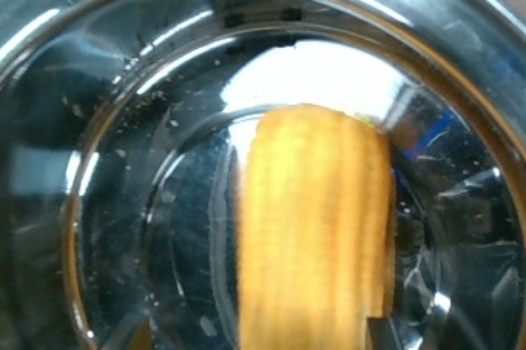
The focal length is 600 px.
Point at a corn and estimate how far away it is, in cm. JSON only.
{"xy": [315, 250], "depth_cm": 19.2}
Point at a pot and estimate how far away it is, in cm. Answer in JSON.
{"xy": [54, 147], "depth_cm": 22.5}
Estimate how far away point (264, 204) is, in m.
0.197
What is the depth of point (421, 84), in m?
0.214
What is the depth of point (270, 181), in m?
0.196
